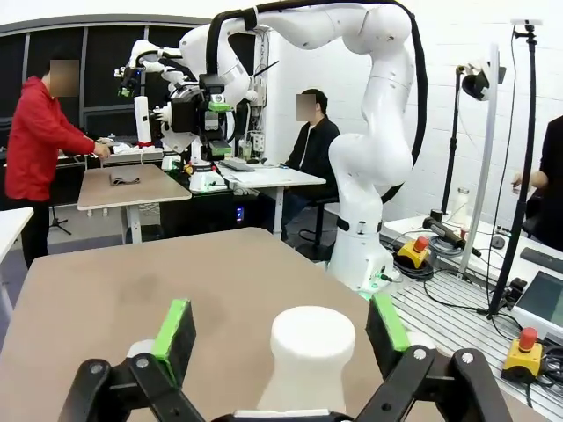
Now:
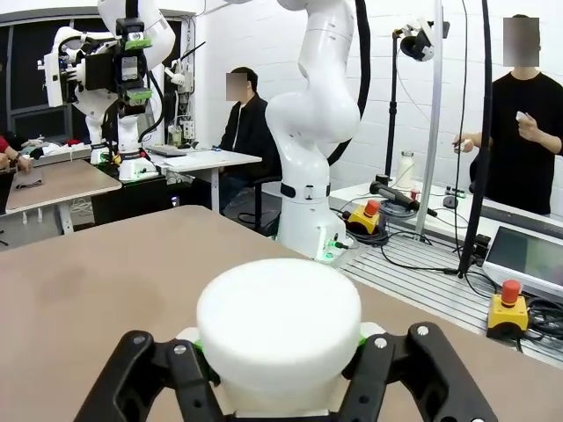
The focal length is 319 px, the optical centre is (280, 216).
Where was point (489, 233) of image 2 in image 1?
[527, 277]
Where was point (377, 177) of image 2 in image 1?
[432, 212]
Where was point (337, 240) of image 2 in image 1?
[383, 272]
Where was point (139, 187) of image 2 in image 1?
[207, 198]
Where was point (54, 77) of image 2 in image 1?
[144, 118]
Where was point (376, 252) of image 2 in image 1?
[419, 287]
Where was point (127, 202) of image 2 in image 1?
[195, 210]
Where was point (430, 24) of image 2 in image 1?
[489, 64]
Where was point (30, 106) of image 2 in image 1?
[102, 106]
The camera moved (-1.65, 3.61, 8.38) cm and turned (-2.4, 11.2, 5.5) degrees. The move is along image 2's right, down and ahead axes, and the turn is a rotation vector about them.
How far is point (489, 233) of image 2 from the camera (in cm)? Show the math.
Match in image 1: (527, 277)
Lens distortion: too large to triangulate
Estimated depth: about 84.6 cm
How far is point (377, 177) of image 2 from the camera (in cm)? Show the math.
Match in image 1: (432, 212)
Lens distortion: too large to triangulate
Estimated depth: about 121.4 cm
